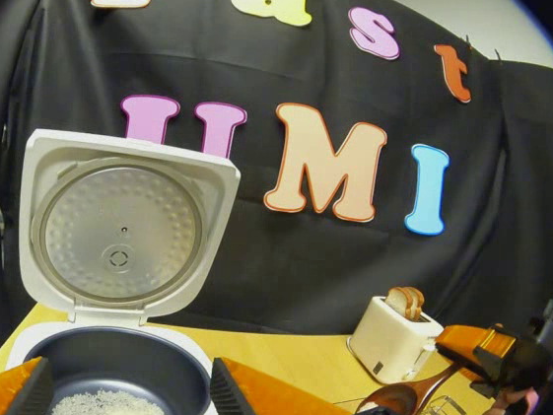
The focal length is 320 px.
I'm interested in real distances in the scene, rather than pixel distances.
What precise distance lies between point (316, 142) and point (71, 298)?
2.142 feet

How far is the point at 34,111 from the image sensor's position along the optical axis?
1.742 feet

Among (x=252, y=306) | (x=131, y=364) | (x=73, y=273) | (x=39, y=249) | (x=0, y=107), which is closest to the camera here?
(x=39, y=249)

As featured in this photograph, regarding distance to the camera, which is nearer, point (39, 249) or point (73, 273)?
point (39, 249)

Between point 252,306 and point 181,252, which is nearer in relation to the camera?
point 181,252

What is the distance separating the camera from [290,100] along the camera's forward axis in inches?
29.14

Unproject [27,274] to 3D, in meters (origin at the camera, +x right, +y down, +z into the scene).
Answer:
(-0.256, 0.082, 0.247)

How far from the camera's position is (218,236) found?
1.150ft

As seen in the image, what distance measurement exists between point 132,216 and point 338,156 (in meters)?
0.60

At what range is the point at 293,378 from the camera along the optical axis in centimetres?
53.3

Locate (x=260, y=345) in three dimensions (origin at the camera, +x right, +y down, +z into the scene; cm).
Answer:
(-1.0, 33.4, 63.5)

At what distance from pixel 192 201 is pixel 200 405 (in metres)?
0.24

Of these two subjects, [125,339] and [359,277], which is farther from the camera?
[359,277]

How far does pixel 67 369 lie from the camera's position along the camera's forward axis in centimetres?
26.1

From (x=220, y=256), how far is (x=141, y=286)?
0.42m

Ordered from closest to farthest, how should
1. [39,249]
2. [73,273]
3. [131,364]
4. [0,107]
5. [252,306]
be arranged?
[39,249] → [73,273] → [131,364] → [0,107] → [252,306]

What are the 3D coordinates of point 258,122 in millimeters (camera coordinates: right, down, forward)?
(-30, -223, 727)

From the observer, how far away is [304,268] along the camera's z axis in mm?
818

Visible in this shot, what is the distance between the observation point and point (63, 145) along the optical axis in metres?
0.23

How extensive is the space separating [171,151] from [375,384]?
0.64m

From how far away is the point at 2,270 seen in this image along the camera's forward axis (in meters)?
0.53

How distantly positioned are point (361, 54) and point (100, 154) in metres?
0.82

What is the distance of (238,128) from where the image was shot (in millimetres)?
718
